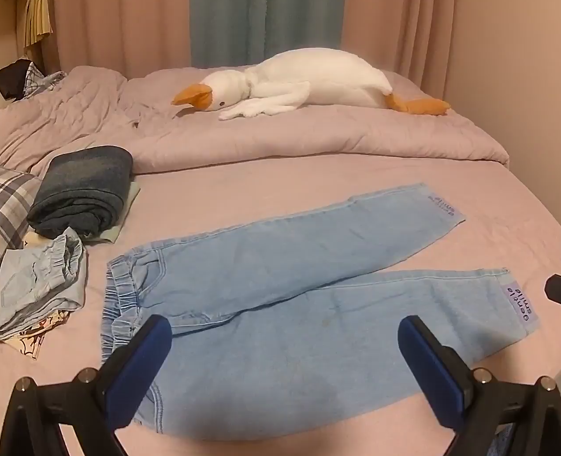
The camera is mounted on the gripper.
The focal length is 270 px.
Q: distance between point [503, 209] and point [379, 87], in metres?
0.442
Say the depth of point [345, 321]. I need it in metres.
0.294
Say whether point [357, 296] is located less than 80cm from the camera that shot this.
Yes.
